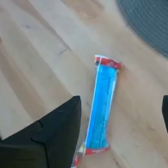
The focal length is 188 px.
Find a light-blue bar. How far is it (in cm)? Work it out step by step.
Location: (102, 106)
Opposite edges: (90, 154), (111, 59)
Span in pixels = sqrt((111 - 90)**2 + (154 - 59)**2) = 97 px
True span ~ 13.0 cm
Distance from the camera = focal length * true span / span in pixels = 188 * 13.0 / 97 = 25.2 cm
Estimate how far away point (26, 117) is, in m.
0.30
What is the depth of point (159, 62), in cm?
25.6
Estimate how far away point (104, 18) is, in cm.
29.9
